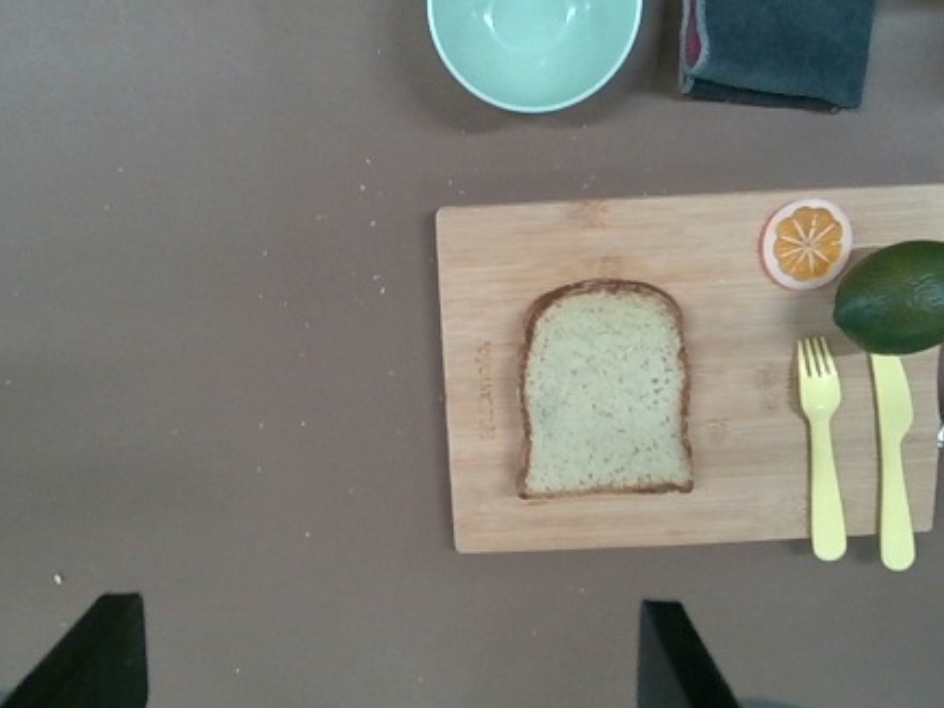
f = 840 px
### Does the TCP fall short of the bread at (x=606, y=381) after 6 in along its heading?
Yes.

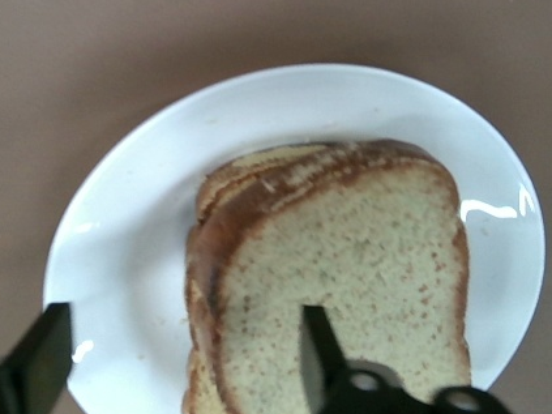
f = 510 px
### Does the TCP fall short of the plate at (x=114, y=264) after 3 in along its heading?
No.

